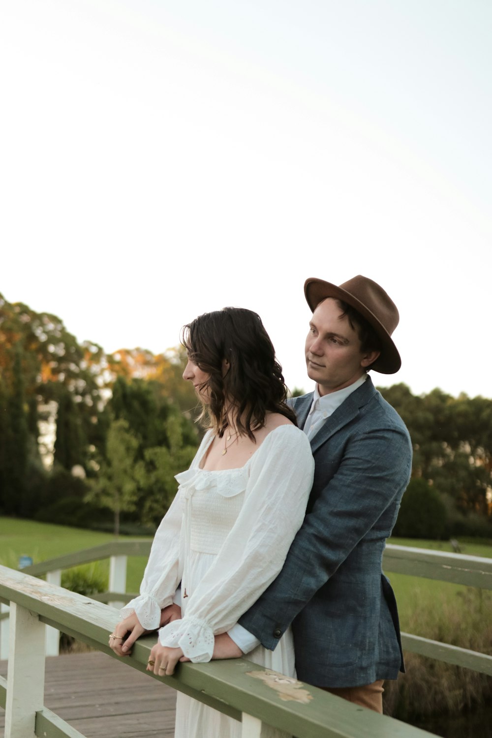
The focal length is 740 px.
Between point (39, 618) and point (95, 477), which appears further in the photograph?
point (95, 477)

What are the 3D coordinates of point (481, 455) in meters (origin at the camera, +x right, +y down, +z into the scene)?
(4.82, 1.77, 15.08)

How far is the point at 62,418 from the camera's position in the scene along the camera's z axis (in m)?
28.2

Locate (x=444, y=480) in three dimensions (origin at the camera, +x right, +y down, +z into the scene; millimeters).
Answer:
(4040, 2268, 14977)

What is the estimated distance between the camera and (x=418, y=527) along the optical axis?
43.3ft

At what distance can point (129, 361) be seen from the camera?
117 feet

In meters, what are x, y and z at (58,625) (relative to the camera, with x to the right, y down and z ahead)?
(-0.48, 0.66, 1.90)

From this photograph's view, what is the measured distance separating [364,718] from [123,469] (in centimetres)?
2003

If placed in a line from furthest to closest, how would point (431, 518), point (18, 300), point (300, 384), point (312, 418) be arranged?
1. point (18, 300)
2. point (300, 384)
3. point (431, 518)
4. point (312, 418)

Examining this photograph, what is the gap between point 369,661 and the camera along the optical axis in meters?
1.59

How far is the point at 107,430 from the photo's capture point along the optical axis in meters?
22.2

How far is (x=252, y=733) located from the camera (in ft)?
3.70

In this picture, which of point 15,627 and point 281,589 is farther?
point 15,627

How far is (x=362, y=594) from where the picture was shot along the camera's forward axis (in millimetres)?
1602

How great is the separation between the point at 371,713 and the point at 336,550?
49cm

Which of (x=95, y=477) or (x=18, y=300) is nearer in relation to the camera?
(x=95, y=477)

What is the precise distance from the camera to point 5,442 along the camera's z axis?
27250mm

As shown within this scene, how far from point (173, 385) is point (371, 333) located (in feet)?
111

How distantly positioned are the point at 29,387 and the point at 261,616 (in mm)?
30154

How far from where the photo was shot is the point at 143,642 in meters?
1.49

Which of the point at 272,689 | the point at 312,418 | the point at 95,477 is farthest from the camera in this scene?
the point at 95,477

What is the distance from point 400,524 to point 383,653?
12410 mm

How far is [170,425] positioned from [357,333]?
1927 centimetres
